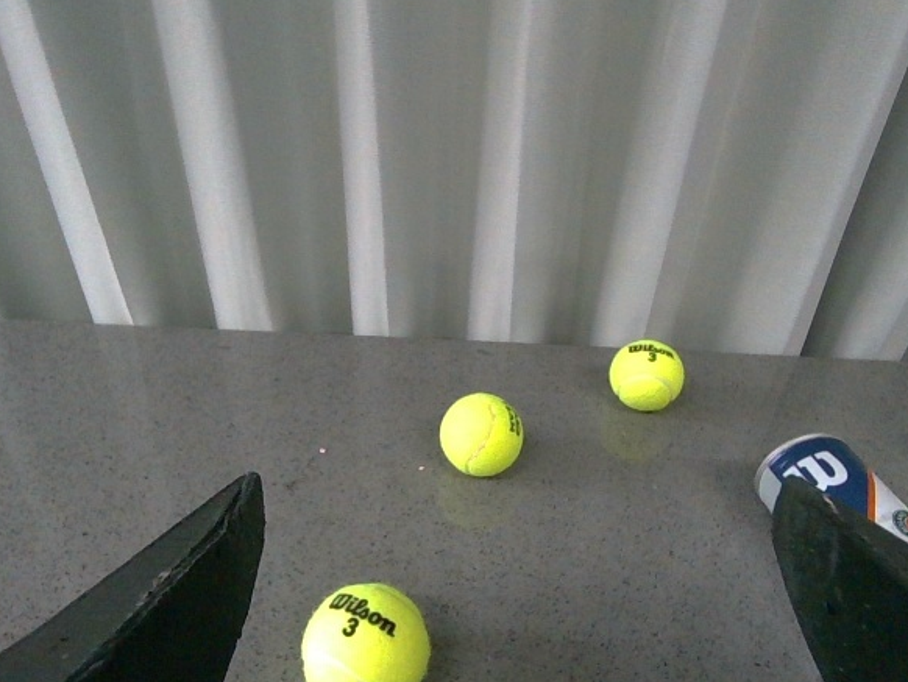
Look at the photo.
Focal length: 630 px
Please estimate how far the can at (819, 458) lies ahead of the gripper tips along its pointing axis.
Estimated 25 cm.

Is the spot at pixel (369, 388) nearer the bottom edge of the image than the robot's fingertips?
No.

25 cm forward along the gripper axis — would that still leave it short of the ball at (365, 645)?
no

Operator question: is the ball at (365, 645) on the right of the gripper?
no

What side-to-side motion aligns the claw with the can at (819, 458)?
Something like 24 cm to the right.

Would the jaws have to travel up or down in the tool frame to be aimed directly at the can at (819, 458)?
You'd move down.

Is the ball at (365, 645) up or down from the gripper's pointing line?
Go down.

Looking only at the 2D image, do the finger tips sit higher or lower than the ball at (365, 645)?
In the 2D image, the finger tips appear higher than the ball at (365, 645).

